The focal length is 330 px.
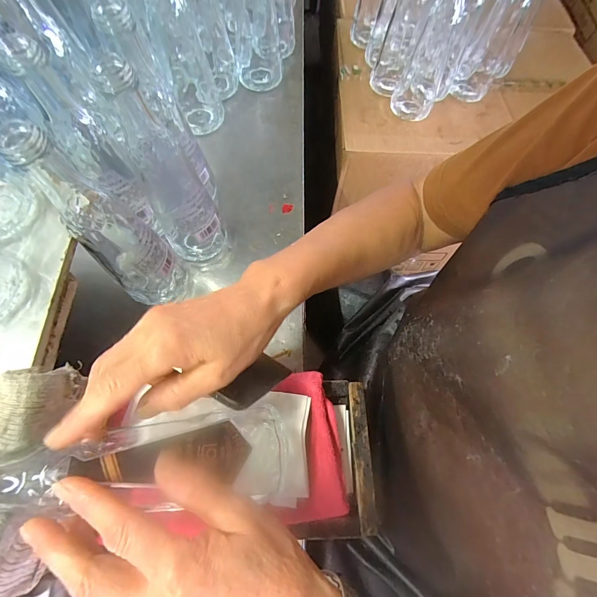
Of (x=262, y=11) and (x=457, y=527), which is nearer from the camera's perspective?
(x=457, y=527)

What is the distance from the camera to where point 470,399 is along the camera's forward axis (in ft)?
0.669

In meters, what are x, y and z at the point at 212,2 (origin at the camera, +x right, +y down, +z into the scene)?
(-0.107, -0.367, 0.398)

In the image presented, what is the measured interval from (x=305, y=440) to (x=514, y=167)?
0.841ft

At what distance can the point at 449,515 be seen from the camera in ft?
0.735

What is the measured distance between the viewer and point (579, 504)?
0.157m

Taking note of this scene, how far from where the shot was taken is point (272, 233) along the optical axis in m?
0.412

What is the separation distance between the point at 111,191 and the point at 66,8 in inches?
10.37

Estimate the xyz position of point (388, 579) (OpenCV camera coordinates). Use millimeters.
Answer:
(100, 310, 374)

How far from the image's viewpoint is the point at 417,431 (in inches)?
10.35

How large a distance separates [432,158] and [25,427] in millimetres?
630

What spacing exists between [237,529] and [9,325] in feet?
0.721

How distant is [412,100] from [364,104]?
82mm

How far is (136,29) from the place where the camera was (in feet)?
1.241

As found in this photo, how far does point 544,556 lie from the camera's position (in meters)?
0.169

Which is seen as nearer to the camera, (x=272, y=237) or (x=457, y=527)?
(x=457, y=527)

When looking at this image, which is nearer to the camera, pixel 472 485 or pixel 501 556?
pixel 501 556

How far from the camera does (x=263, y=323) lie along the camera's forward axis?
0.721 ft

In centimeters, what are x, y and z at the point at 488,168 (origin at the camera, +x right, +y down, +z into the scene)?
(14.4, -9.9, 24.8)

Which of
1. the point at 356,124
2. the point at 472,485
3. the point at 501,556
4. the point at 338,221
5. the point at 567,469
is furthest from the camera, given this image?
the point at 356,124

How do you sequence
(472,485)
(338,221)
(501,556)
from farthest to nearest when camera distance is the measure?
(338,221)
(472,485)
(501,556)

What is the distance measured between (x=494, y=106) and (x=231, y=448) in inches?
28.85

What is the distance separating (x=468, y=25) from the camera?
512 mm
